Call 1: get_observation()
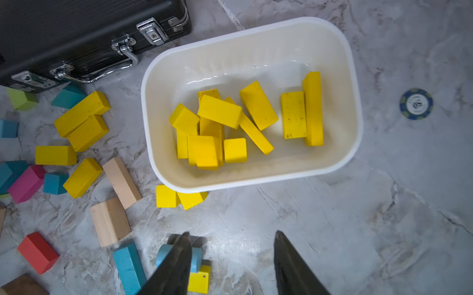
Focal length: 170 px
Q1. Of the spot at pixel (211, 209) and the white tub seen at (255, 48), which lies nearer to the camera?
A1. The white tub seen at (255, 48)

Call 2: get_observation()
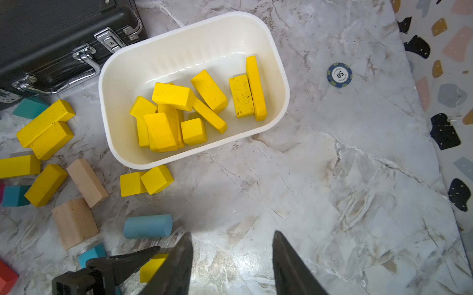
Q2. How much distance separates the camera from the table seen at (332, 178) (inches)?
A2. 10.2in

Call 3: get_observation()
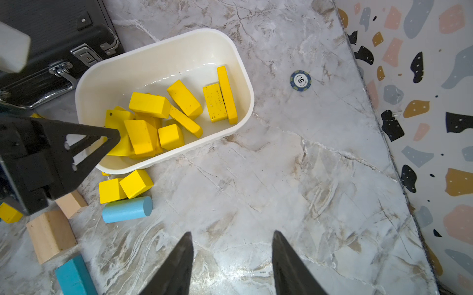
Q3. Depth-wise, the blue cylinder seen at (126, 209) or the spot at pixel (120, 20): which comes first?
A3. The blue cylinder seen at (126, 209)

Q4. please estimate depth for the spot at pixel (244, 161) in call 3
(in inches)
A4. 11.4in

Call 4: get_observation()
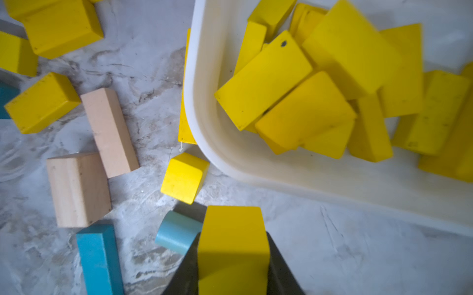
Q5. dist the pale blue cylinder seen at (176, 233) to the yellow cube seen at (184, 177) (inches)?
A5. 1.9in

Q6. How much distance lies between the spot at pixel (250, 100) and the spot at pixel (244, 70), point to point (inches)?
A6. 0.7in

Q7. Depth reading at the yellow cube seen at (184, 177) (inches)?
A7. 5.4in

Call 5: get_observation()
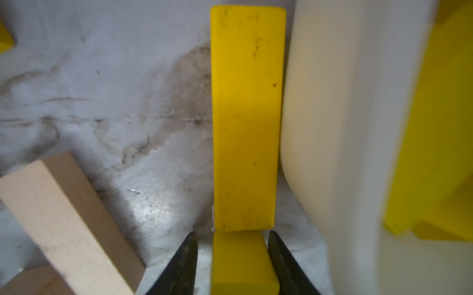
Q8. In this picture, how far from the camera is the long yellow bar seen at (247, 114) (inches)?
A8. 2.7in

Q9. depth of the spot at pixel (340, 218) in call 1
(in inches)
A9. 9.4in

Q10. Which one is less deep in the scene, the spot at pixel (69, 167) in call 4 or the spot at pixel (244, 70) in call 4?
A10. The spot at pixel (244, 70) in call 4

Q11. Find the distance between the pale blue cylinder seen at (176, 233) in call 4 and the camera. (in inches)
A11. 5.7in

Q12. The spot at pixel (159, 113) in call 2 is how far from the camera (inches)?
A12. 9.1in

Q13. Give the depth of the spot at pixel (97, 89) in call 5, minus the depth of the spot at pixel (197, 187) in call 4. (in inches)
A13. -2.4in

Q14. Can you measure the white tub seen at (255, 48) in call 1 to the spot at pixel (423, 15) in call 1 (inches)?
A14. 9.5in

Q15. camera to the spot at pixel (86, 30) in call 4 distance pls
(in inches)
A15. 5.6in

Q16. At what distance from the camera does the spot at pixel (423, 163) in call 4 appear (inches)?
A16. 5.8in

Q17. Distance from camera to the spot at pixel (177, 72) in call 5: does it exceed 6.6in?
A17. No

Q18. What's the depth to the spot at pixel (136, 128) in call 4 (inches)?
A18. 6.5in

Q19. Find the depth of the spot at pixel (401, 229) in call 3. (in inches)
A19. 10.8in

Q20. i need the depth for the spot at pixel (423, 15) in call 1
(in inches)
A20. 9.0in

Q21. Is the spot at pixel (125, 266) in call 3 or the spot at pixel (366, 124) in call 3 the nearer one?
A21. The spot at pixel (125, 266) in call 3

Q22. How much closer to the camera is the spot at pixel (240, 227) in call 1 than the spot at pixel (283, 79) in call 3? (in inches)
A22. 2.5in

